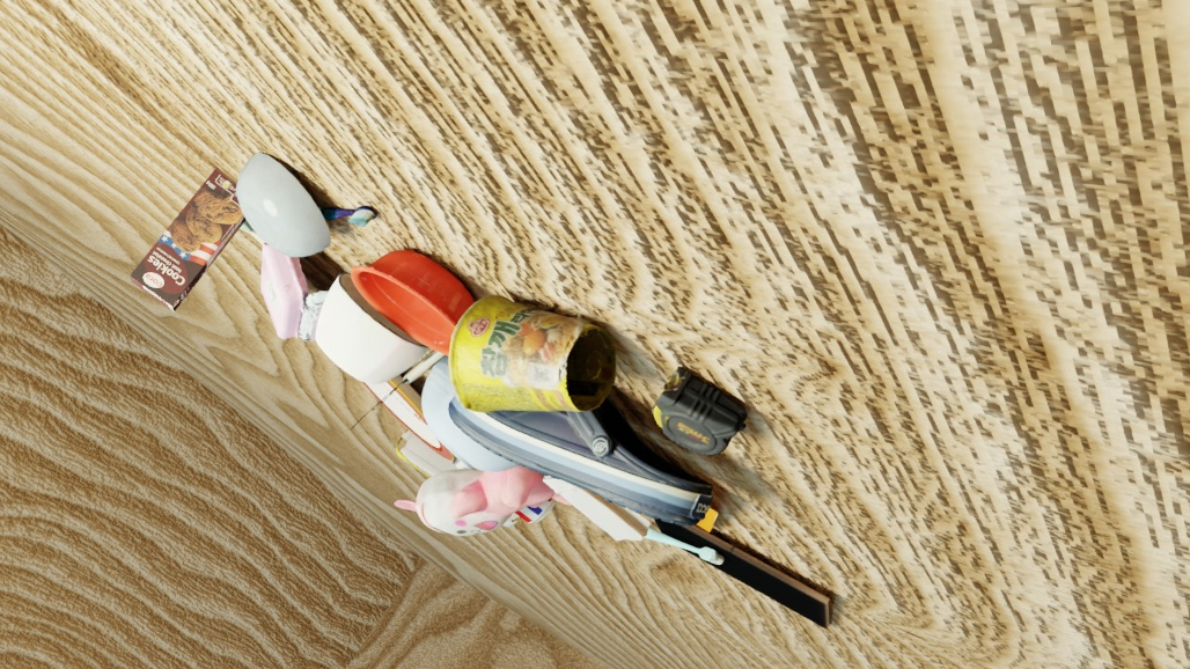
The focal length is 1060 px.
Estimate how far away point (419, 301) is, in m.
0.93
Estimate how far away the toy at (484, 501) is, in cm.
126.5
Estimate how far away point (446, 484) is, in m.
1.50
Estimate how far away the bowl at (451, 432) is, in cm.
113.9
